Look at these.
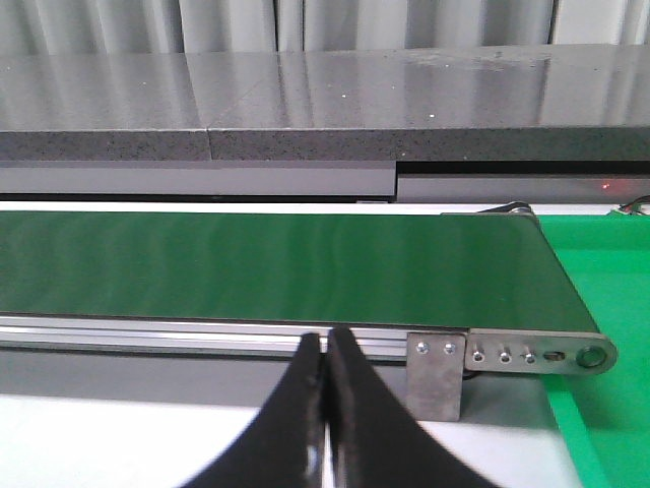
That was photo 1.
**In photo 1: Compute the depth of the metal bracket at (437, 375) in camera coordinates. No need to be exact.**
about 12 in

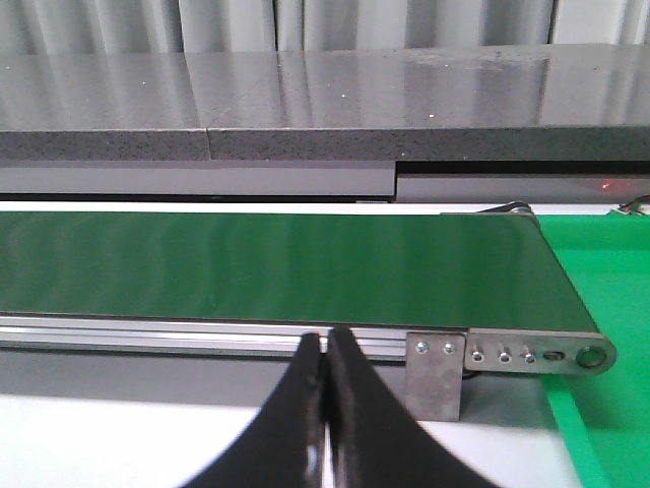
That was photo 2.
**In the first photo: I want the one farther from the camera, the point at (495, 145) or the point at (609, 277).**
the point at (495, 145)

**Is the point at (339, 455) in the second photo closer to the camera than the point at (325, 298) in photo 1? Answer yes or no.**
yes

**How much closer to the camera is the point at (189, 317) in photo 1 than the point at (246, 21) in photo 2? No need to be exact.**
33 in

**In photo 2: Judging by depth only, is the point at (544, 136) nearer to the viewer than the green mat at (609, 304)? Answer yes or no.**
no

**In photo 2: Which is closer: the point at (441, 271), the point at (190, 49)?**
the point at (441, 271)

